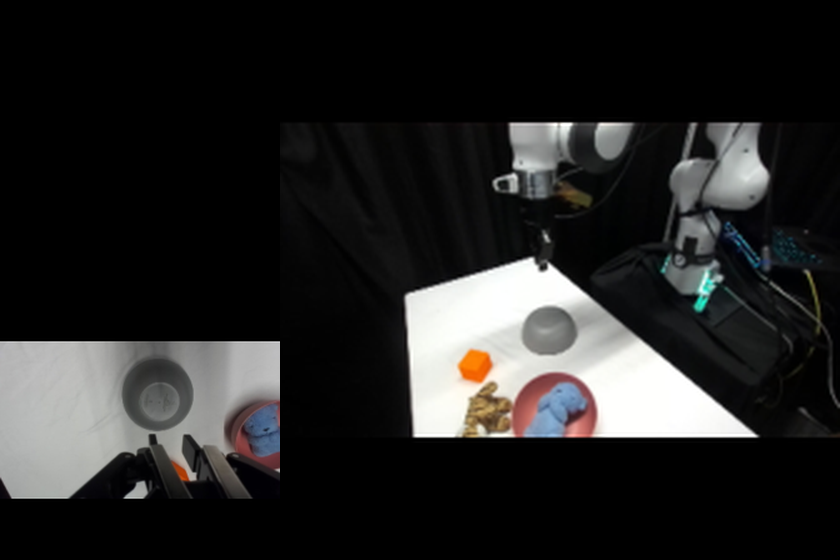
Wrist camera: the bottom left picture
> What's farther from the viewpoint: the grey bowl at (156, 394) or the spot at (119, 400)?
spot at (119, 400)
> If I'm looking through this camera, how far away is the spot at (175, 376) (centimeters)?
32.9
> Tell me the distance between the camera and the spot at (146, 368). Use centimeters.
33.5
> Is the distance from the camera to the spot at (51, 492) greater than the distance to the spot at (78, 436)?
Yes
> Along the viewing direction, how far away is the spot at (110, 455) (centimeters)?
43.9
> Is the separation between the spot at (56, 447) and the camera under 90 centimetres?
Yes
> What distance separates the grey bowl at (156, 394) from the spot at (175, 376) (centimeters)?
5.8
